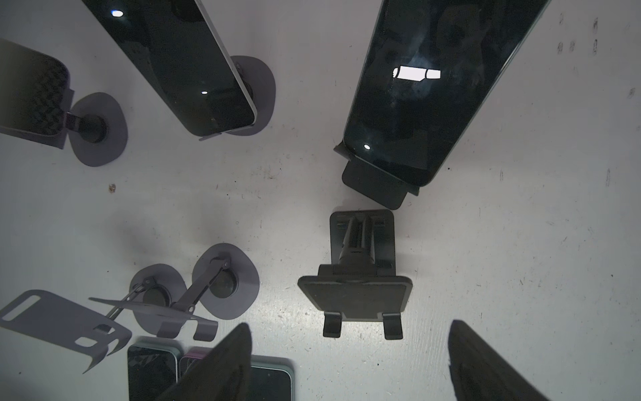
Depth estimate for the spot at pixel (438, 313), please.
It's about 244 mm away.
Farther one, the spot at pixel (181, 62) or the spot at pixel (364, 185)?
The spot at pixel (364, 185) is more distant.
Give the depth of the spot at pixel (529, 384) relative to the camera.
About 58 mm.
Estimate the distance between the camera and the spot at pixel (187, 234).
The depth is 274 mm.
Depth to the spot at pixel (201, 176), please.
Maybe 271 mm.
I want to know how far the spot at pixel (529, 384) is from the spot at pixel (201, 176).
~311 mm
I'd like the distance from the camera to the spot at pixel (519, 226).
The camera is 233 mm from the spot at pixel (519, 226).
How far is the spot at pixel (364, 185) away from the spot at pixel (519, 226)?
Straight line: 164 mm.
